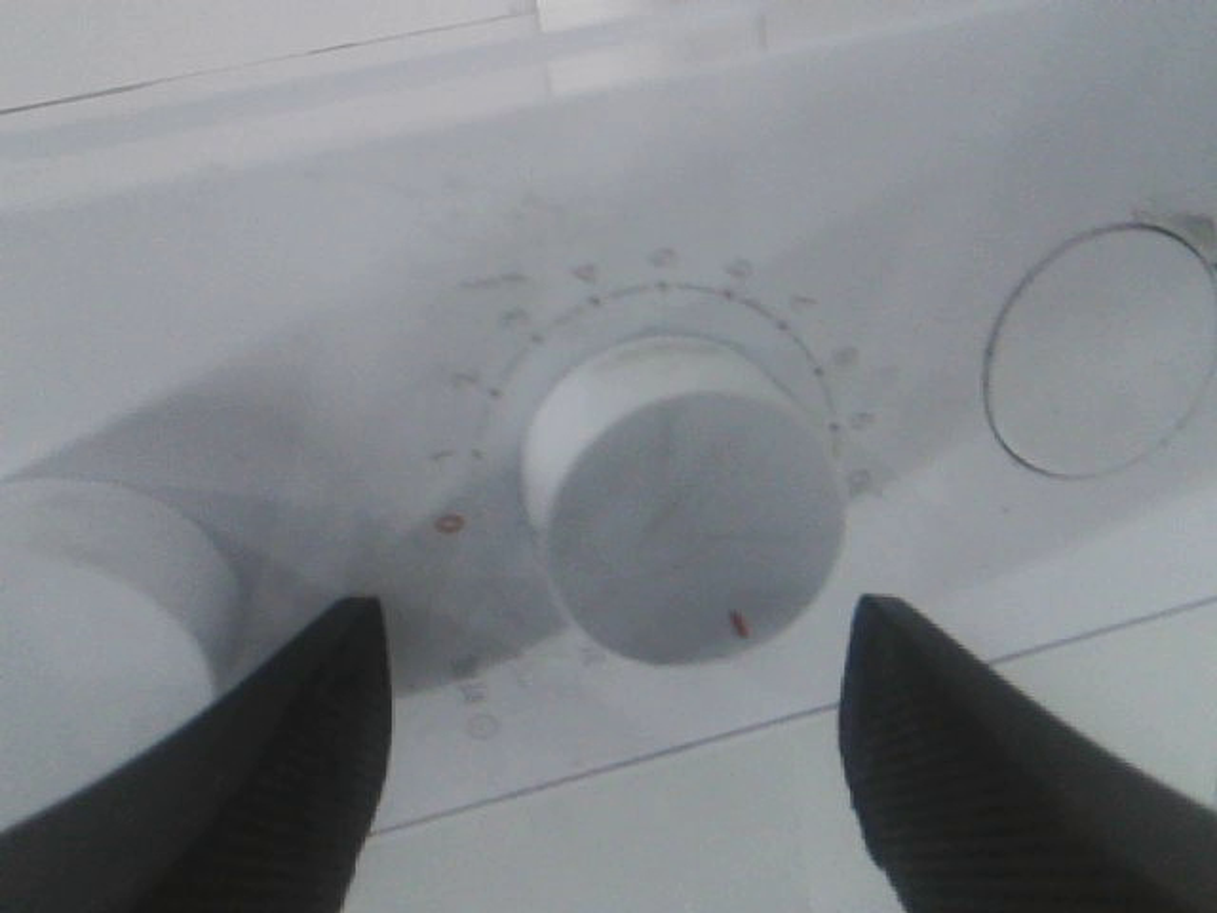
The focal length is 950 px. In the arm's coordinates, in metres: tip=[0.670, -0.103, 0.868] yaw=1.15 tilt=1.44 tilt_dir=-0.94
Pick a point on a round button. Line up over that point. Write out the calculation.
Round button: pixel (1103, 350)
Where the gripper would land: (690, 646)
Offset right in the image ≈ -0.024 m, ignoring height (the point only appears right of the landing spot because of the viewpoint)
Offset up in the image ≈ -0.001 m
Image right, in the arm's axes = (cos(yaw), sin(yaw)) = (cos(1.15), sin(1.15)) = (0.408, 0.913)
Image up, in the arm's axes = (-sin(yaw), cos(yaw)) = (-0.913, 0.408)
Move = offset right × image right + offset up × image up = -0.024 × (0.408, 0.913) + (-0.001) × (-0.913, 0.408) = (-0.009, -0.022) m
Target = tip + move = (0.670, -0.103) + (-0.009, -0.022) = (0.661, -0.125) m
Distance to move = √((-0.009)² + (-0.022)²) = 0.024 m
Already lined up (within 0.02 m)? 0.024 ≥ 0.02, so no
